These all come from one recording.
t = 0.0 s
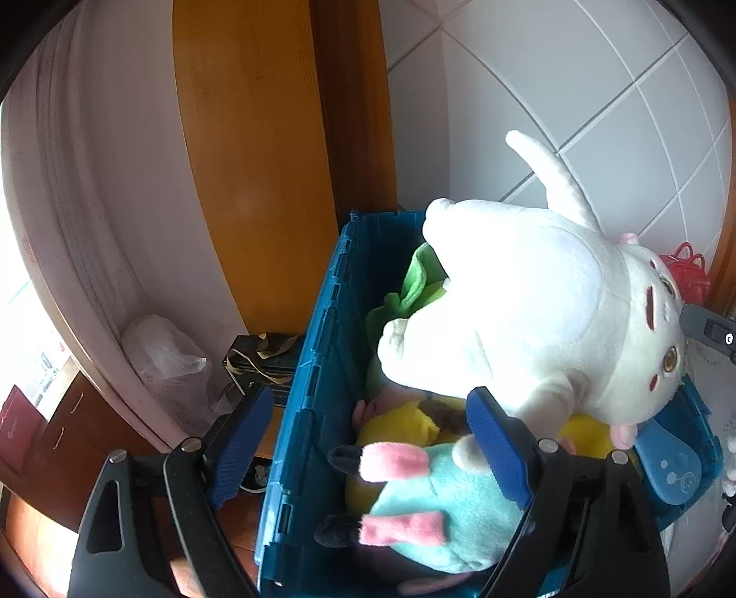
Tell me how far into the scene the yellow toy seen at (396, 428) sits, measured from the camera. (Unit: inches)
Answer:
9 inches
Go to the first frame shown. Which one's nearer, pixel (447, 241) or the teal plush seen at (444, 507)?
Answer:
the teal plush seen at (444, 507)
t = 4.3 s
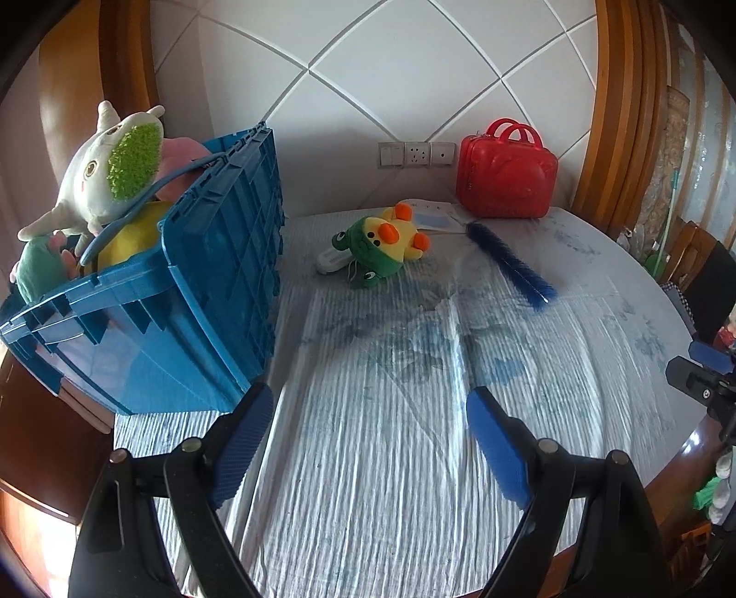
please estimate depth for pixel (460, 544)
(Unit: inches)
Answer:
10 inches
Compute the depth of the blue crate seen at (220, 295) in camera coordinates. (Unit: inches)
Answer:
9 inches
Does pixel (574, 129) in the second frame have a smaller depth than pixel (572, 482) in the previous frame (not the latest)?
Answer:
no
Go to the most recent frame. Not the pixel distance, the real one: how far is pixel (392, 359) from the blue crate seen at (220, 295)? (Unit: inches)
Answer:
11 inches
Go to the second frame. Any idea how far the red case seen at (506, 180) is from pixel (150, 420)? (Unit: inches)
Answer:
38 inches
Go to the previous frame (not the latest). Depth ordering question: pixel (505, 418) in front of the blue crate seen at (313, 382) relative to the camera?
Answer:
yes
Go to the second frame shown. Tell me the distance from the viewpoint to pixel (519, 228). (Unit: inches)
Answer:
28 inches
